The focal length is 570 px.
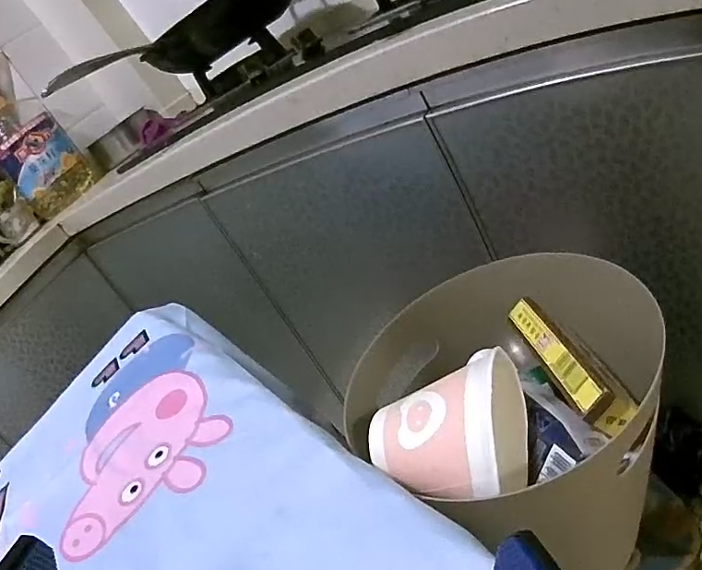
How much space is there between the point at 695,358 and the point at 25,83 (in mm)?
1486

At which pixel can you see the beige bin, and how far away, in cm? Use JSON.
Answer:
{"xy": [511, 514], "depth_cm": 25.9}

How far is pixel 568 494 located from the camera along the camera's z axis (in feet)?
0.841

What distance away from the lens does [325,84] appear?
0.572 metres

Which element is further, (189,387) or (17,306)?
(17,306)

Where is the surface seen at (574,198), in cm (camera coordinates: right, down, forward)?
(22.5, -9.3, 53.8)

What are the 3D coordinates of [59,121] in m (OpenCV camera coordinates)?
(-0.716, -0.447, 1.270)

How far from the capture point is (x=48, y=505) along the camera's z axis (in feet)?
1.297

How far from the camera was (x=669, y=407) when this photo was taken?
627mm

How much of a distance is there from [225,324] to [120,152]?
57.6cm

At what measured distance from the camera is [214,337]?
1.908 feet

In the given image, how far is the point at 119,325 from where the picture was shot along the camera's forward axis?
1.074 meters

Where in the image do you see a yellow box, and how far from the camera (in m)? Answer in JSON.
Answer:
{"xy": [564, 358], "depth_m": 0.329}

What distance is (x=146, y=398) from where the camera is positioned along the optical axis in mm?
452

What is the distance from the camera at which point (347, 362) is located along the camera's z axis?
35.13 inches

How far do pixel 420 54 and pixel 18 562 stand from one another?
517mm

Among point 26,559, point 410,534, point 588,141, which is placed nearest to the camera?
point 26,559

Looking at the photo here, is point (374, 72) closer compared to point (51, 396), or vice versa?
point (374, 72)

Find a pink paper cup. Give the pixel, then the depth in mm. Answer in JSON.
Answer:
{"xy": [443, 435], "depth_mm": 291}

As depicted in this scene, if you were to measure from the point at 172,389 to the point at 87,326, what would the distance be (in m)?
0.680
